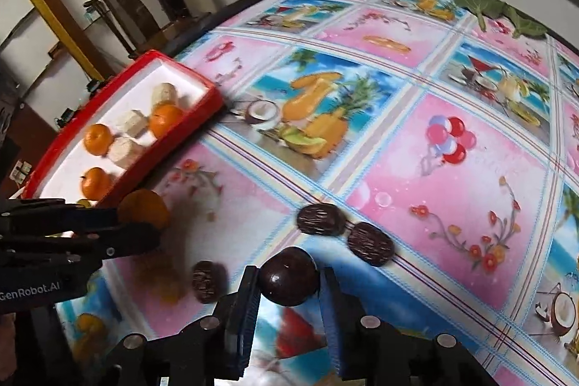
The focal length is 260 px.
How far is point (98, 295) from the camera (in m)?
0.172
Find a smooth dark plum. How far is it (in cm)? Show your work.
Location: (289, 282)
Edge pixels: (263, 296), (314, 262)
Size in pixels = sqrt((314 - 263)^2 + (296 - 262)^2) = 61 px
Actual size: about 2.8 cm
Depth = focal length * actual size / size in pixels = 260 * 2.8 / 61 = 11.9 cm
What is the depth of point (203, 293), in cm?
14.0
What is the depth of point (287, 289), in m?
0.110
